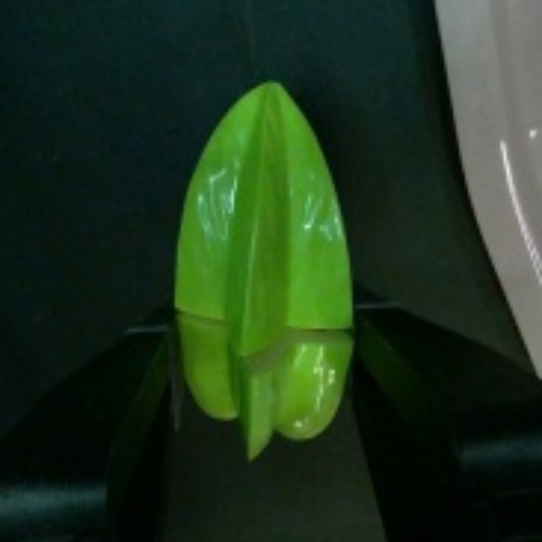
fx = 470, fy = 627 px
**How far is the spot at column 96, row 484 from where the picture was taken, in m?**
0.070 metres

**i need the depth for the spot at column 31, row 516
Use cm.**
6.9 centimetres

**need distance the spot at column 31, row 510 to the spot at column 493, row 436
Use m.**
0.072 metres

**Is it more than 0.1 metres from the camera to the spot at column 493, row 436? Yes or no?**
no

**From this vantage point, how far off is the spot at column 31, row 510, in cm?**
6.9 centimetres

